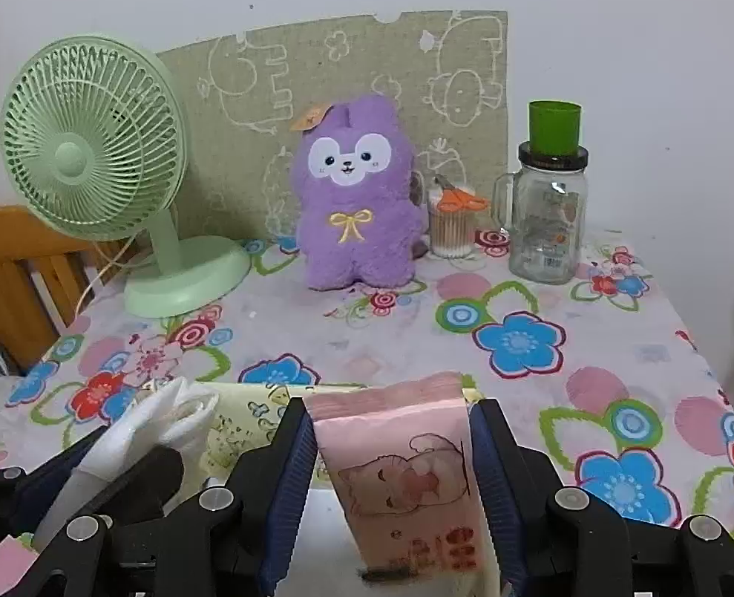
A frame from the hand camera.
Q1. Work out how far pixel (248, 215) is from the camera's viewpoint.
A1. roughly 619 millimeters

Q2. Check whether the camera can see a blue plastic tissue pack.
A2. nope

